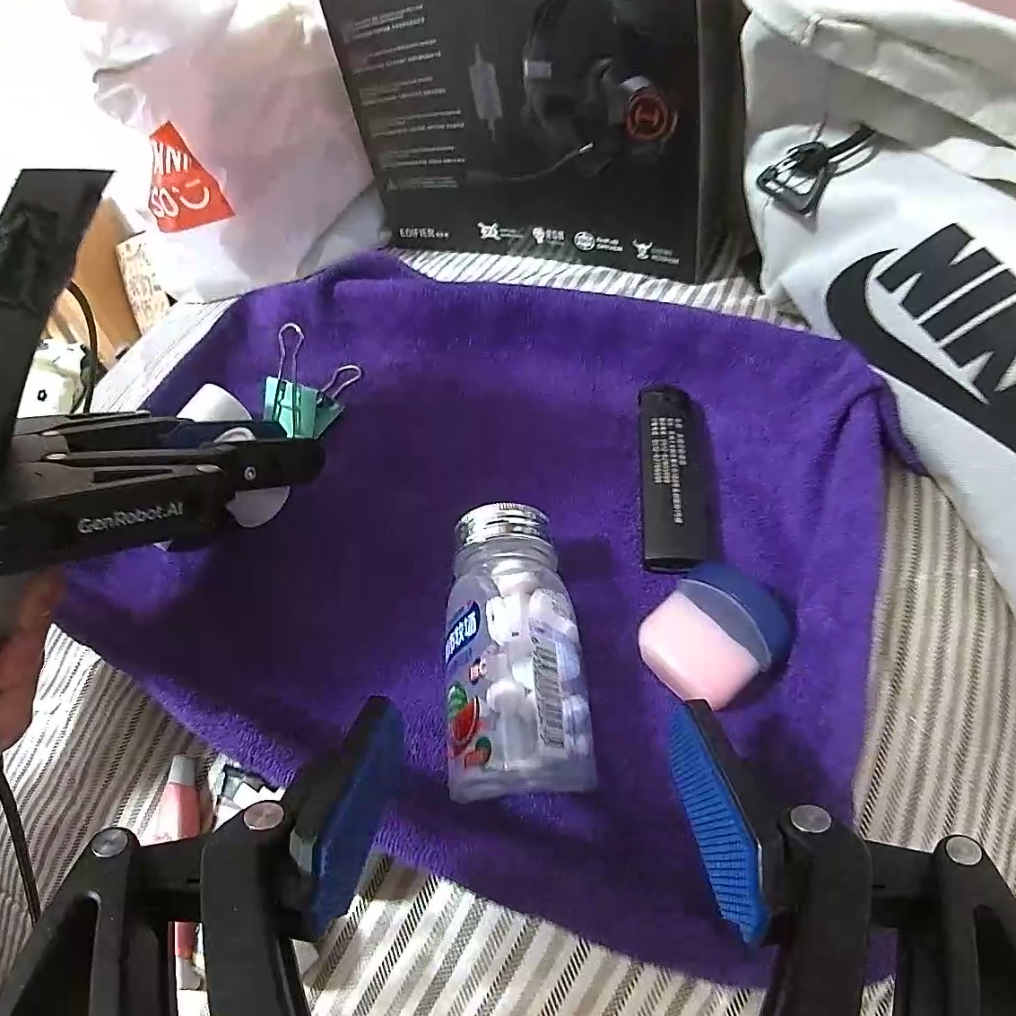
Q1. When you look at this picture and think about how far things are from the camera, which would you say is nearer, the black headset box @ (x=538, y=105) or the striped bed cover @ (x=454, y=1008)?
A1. The striped bed cover.

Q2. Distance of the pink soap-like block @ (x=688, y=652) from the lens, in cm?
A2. 14.5cm.

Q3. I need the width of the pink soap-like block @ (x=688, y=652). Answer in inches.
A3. 0.9in.

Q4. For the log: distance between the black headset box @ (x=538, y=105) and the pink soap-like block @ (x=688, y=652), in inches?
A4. 10.5in.

